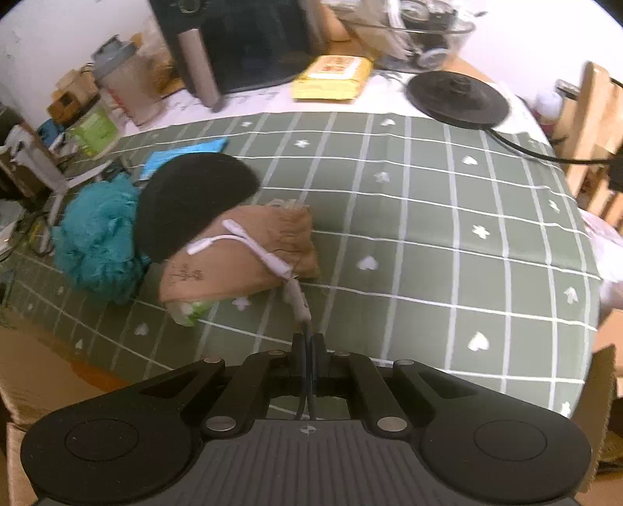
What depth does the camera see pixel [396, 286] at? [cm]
The camera sees pixel [396, 286] at a depth of 21.9 cm.
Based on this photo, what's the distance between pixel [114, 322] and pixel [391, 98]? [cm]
The actual distance between pixel [114, 322] and pixel [391, 98] is close to 44.1 cm.
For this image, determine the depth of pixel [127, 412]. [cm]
From where the picture was taken, pixel [127, 412] is about 5.2 cm away.
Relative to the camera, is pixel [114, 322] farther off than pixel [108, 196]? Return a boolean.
true
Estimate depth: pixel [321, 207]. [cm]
Relative to the camera, pixel [321, 207] sits at a depth of 26.8 cm.
